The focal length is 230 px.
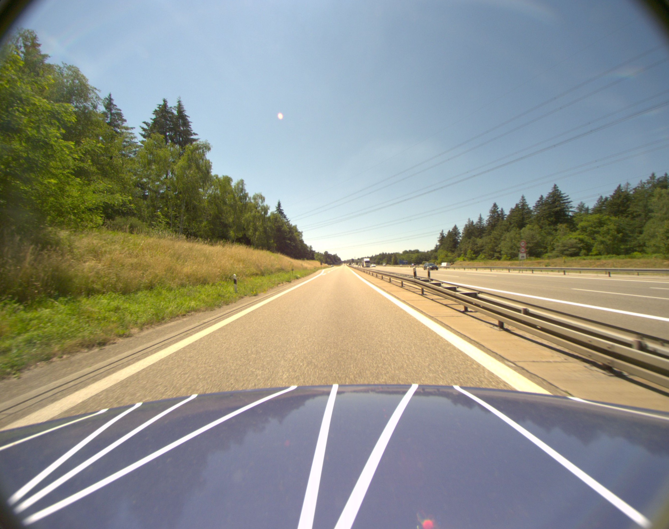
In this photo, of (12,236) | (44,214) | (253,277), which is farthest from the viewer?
(253,277)

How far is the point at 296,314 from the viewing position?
797 centimetres

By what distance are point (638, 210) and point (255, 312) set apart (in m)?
129

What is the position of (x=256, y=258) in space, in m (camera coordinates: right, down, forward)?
(-7.40, -0.77, 22.00)

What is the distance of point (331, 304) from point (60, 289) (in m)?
7.76

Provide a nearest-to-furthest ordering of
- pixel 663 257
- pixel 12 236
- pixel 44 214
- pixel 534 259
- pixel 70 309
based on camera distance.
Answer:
pixel 70 309 < pixel 12 236 < pixel 44 214 < pixel 663 257 < pixel 534 259

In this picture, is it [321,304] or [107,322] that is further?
[321,304]

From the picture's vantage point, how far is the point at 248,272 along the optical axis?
16.8 metres

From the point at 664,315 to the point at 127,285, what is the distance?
15909 mm

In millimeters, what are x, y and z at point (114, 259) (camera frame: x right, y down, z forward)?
(-7592, -274, 8071)

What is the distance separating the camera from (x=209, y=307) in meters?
8.59

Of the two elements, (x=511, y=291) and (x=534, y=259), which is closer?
(x=511, y=291)

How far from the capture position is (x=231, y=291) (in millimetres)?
11781

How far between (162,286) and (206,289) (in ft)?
6.71

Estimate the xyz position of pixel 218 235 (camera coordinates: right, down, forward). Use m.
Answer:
(-16.74, -4.54, 33.41)

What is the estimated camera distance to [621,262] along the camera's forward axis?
4748 cm

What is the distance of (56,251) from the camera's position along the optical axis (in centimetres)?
713

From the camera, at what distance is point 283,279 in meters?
21.0

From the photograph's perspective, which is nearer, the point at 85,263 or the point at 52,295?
the point at 52,295

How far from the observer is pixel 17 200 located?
7.23 metres

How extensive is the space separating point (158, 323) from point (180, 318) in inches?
30.8

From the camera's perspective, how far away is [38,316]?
5031mm

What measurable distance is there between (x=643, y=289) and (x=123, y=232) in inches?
1251
